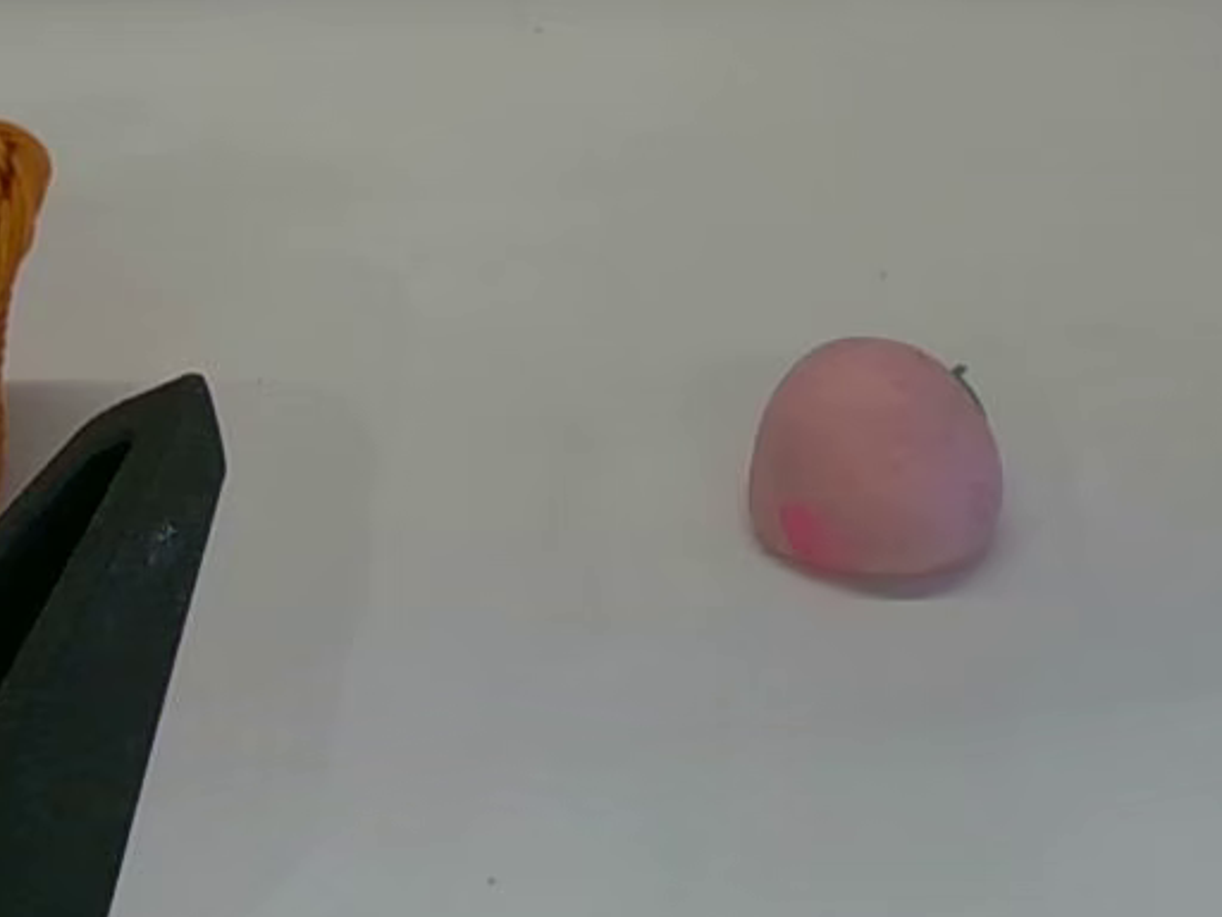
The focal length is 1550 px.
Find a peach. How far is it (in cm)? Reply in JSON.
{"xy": [874, 462], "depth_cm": 37.8}
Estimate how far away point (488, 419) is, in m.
0.47
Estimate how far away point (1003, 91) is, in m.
0.60
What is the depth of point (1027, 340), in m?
0.48
